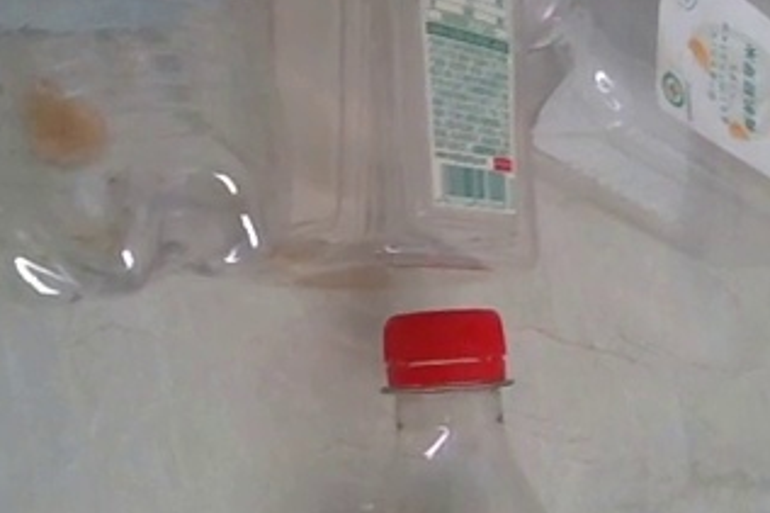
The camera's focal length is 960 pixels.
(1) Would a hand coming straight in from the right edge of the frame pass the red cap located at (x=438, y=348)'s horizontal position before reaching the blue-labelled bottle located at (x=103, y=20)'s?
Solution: Yes
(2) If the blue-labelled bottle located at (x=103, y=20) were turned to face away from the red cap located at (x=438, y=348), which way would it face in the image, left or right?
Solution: Left
